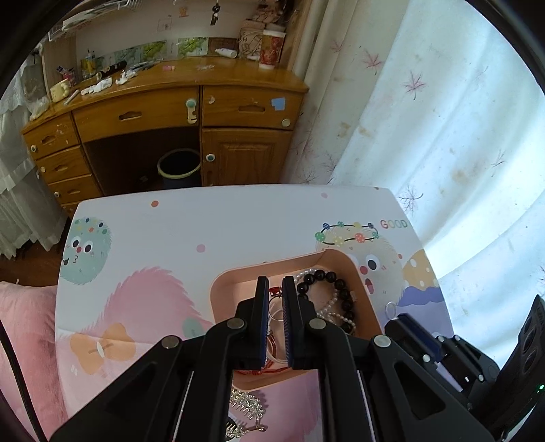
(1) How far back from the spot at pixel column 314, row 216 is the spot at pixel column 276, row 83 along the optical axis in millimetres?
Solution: 199
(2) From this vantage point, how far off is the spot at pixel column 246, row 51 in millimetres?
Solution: 691
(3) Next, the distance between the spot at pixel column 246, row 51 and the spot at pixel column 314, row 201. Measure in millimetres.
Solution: 858
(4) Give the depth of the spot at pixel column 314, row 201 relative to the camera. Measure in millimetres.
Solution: 361
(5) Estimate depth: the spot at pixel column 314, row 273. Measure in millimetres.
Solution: 267
